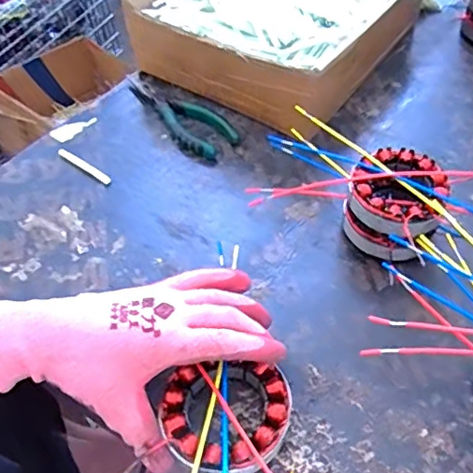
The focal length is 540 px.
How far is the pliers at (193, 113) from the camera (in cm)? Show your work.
Edge pixels: (128, 87), (240, 143)
Actual size across the line of sight: about 13.5 cm
Size in pixels = sqrt((240 - 128)^2 + (143 - 87)^2) = 125 px
Distance from the camera = focal length * actual size / size in pixels = 540 * 13.5 / 125 = 58.3 cm
